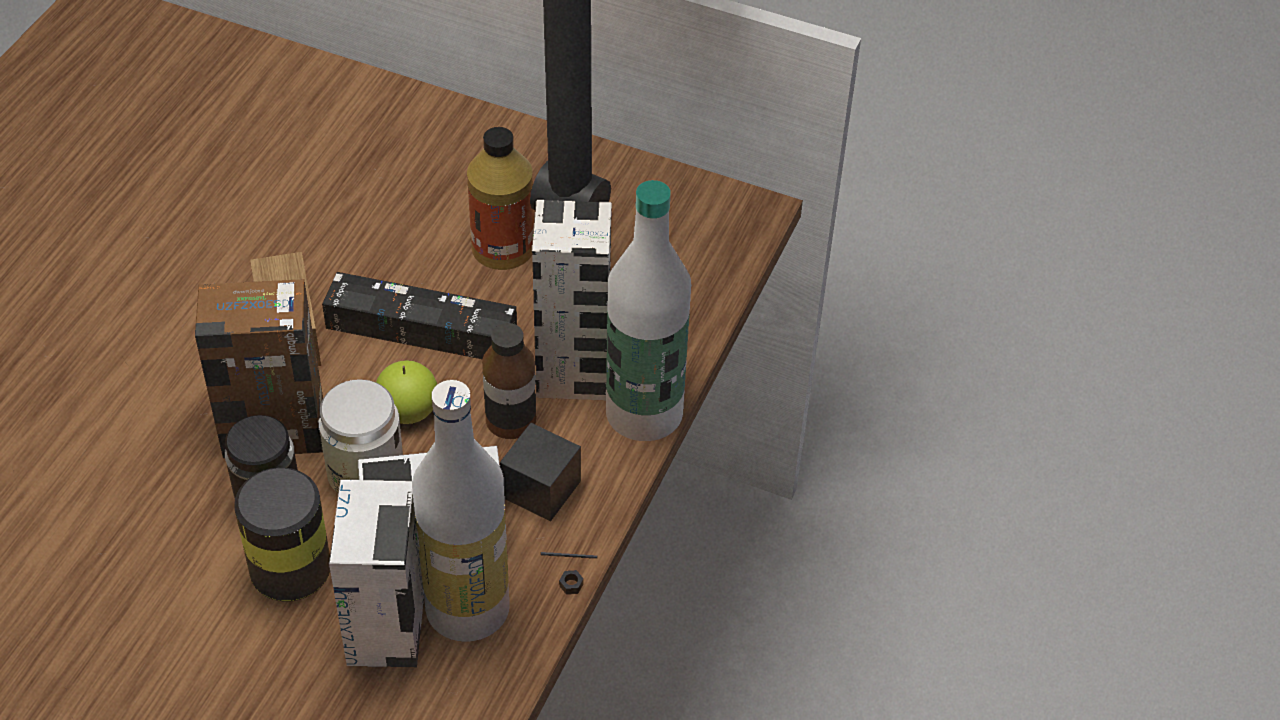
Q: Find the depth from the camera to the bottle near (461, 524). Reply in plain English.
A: 159 centimeters or so.
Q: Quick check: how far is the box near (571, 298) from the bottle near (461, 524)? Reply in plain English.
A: ~29 centimeters
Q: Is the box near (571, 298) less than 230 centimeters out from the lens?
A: Yes
